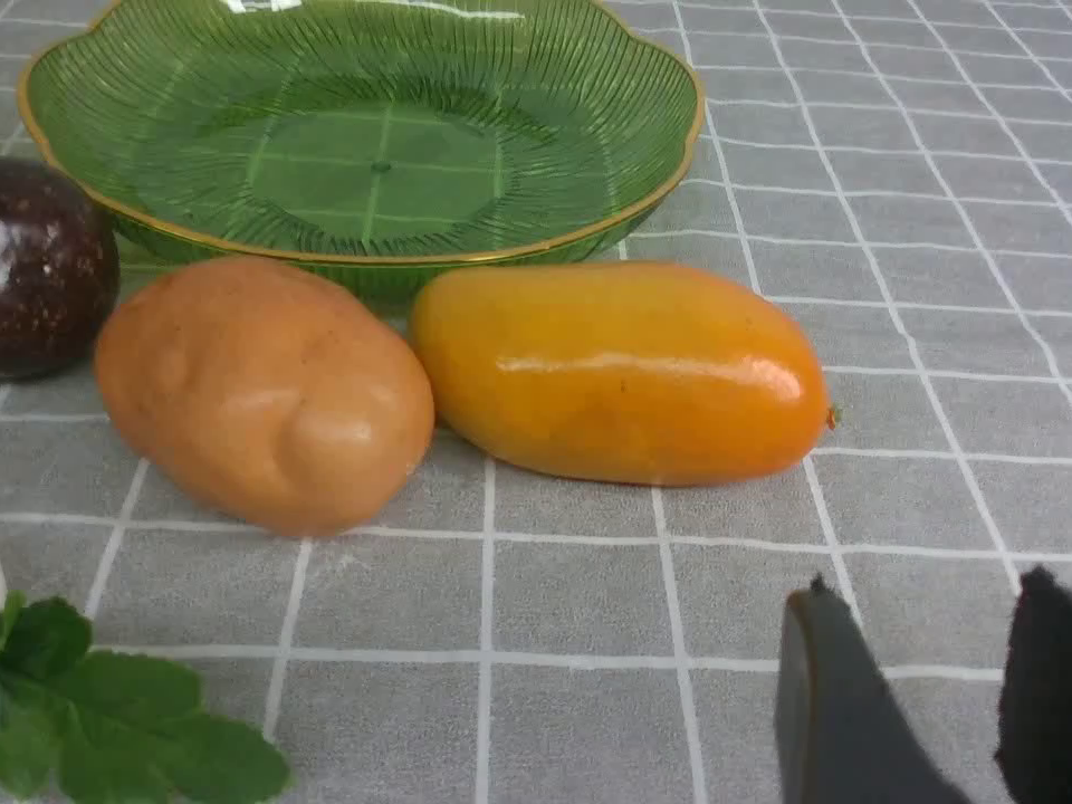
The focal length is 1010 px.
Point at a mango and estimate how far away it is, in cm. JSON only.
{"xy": [620, 372], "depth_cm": 26.5}
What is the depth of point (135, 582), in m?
0.260
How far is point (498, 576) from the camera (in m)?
0.269
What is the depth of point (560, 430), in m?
0.270
